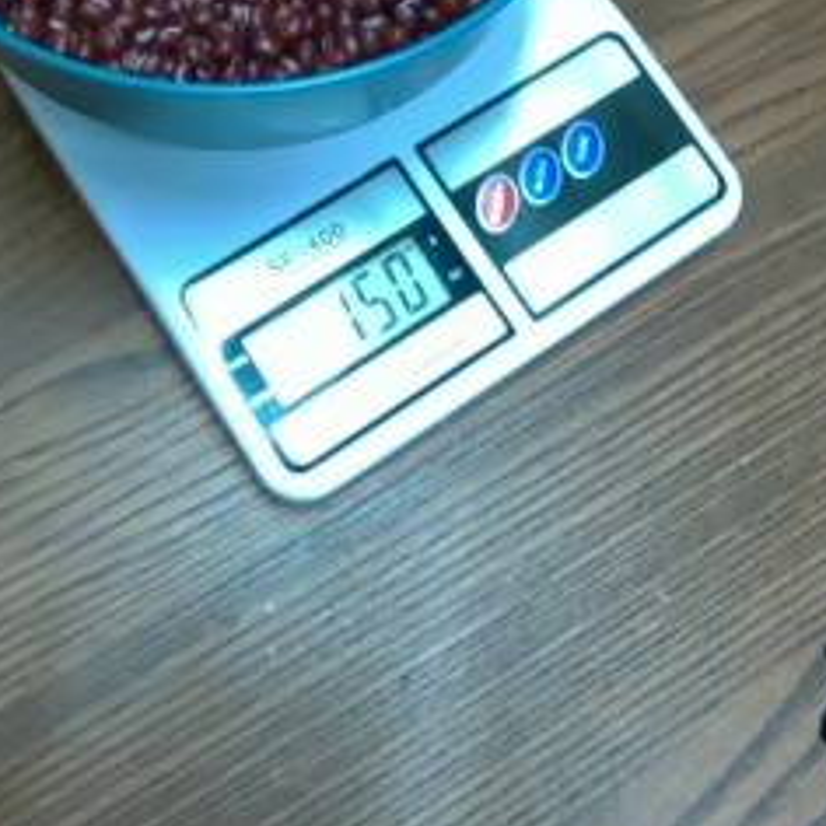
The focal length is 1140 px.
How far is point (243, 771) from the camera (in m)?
0.27
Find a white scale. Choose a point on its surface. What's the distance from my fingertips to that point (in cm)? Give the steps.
Where the fingertips would meet: pixel (306, 676), depth ≈ 9.5 cm
White scale: pixel (369, 264), depth ≈ 29.1 cm
Forward = object depth - fingertip depth = 29.1 - 9.5 = 19.6 cm
Right of the fingertips ≈ 1.4 cm
Down from the fingertips ≈ -3.6 cm
Distance = sqrt(forward^2 + right^2 + down^2) = sqrt(19.6^2 + 1.4^2 + (-3.6)^2) = 20.0 cm
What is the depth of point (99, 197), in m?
0.29
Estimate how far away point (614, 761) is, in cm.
27.1
